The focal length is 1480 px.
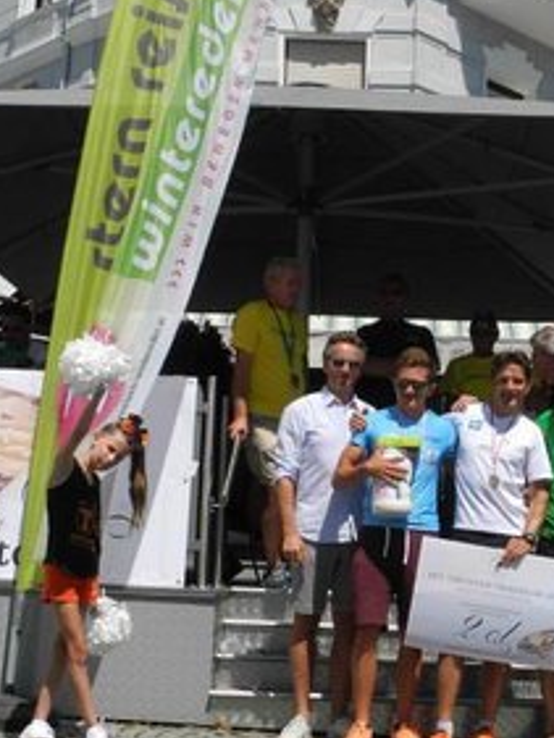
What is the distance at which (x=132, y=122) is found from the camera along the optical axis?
300 inches

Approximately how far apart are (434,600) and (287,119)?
150 inches

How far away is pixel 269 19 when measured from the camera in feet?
26.3

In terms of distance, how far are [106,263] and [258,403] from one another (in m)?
1.43

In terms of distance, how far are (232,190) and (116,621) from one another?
4.44 m

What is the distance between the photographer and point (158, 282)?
758 cm

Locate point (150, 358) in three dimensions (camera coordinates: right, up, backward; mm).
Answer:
(-630, 58, -7514)

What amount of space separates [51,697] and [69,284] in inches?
78.2

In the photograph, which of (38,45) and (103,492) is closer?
(103,492)

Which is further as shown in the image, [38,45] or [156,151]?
[38,45]

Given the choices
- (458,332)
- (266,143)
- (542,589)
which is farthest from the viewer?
(458,332)

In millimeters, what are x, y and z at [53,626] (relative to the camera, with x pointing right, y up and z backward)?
(-1125, -1290, -7790)

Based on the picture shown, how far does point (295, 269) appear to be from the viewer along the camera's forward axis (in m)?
8.87

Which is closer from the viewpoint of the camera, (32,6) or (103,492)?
(103,492)

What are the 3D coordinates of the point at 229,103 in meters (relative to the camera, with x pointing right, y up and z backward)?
(-0.25, 1.40, -7.76)

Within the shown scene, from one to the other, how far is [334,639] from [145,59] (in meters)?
3.13

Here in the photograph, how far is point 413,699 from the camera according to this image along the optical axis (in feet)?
24.8

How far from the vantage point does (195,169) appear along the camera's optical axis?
7.66 meters

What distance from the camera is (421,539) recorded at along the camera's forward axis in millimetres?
7374

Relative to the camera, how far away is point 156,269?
7.58 metres

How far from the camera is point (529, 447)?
735cm

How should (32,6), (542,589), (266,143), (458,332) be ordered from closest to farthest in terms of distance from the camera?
(542,589) → (266,143) → (458,332) → (32,6)

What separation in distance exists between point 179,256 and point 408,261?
5.17 meters
